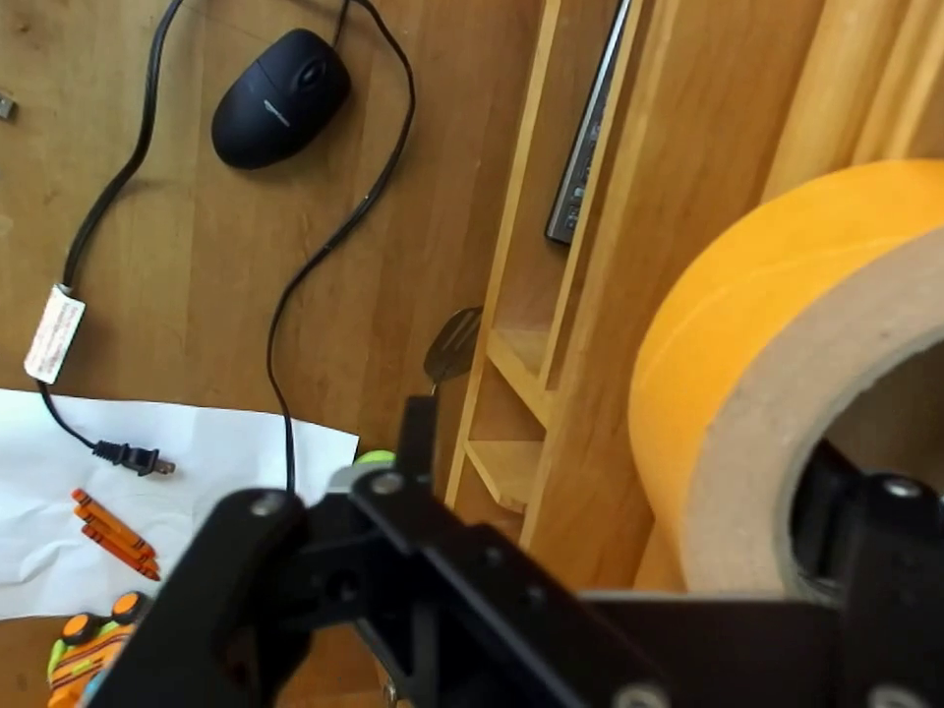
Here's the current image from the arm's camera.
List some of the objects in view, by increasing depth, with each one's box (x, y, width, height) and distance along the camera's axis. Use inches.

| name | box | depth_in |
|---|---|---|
| black computer mouse | [211, 29, 140, 140] | 18.9 |
| black power cord | [36, 0, 147, 476] | 21.8 |
| orange crayon | [72, 489, 85, 67] | 22.8 |
| orange toy car | [47, 592, 104, 116] | 24.0 |

